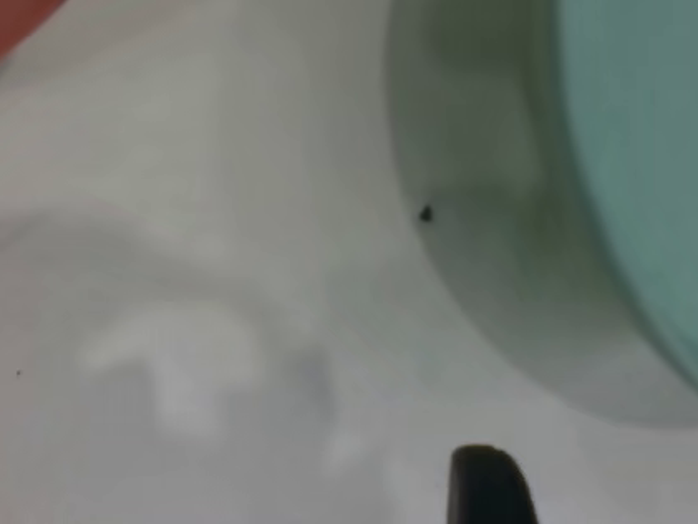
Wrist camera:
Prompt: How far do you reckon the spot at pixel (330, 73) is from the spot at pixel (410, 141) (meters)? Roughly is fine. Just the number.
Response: 0.03

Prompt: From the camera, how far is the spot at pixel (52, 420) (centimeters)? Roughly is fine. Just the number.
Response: 25

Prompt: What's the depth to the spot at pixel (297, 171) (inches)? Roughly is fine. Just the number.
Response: 11

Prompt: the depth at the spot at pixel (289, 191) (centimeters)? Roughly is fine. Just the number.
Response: 28

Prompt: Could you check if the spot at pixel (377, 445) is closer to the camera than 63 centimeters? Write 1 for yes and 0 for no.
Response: 1

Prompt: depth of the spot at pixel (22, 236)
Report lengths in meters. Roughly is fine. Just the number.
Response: 0.25

